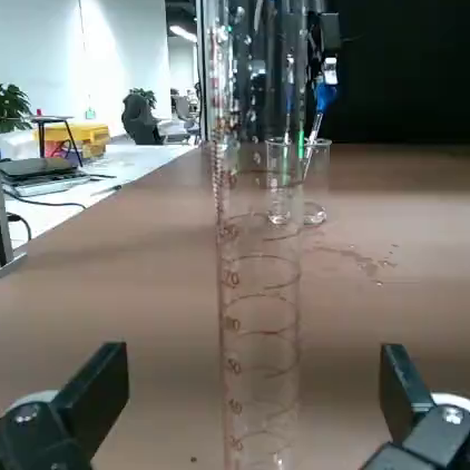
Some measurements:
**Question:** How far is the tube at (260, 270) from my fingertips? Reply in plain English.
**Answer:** The tube at (260, 270) lies roughly 3.4 centimeters from the fingertips.

